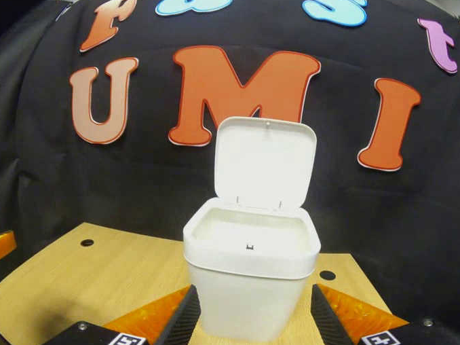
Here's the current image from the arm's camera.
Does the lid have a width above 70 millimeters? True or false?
True.
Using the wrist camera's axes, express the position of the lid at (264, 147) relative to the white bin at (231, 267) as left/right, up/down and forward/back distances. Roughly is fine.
48 millimeters to the right, then 198 millimeters up, then 129 millimeters forward.
